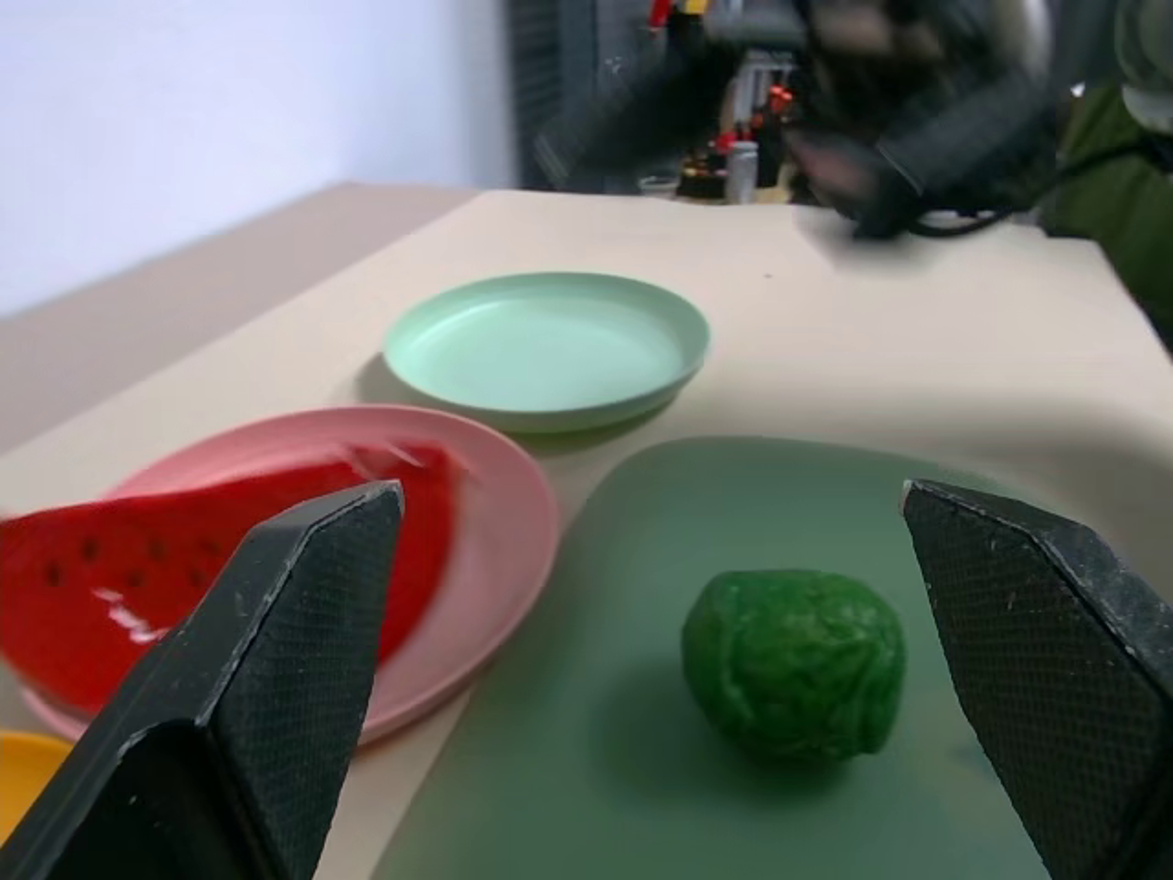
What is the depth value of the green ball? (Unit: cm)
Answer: 18.5 cm.
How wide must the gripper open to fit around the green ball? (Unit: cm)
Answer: 5.8 cm.
